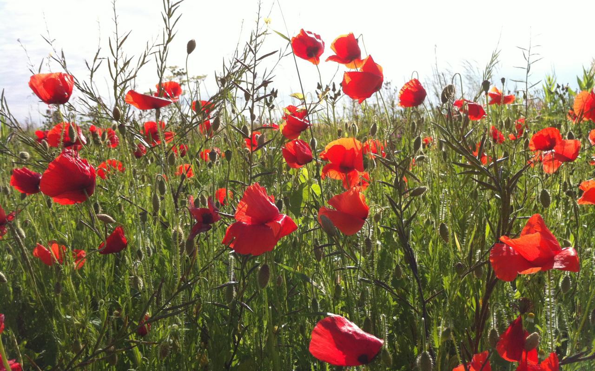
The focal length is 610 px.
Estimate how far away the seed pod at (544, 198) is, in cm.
69.1
